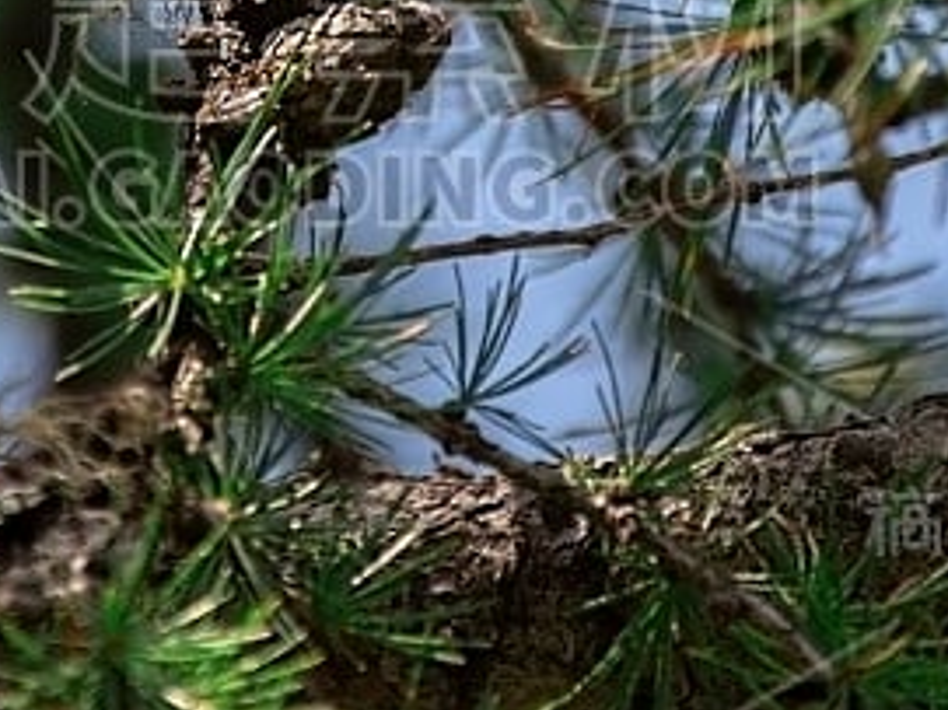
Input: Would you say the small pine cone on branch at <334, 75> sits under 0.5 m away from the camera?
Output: No.
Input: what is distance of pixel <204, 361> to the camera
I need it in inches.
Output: 23.5 in.
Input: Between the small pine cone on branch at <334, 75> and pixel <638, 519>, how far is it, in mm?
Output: 72 mm.
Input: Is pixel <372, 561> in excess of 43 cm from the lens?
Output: Yes.
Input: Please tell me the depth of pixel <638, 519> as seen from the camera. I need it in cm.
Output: 62.2 cm.
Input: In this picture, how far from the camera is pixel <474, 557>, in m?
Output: 0.636 m.
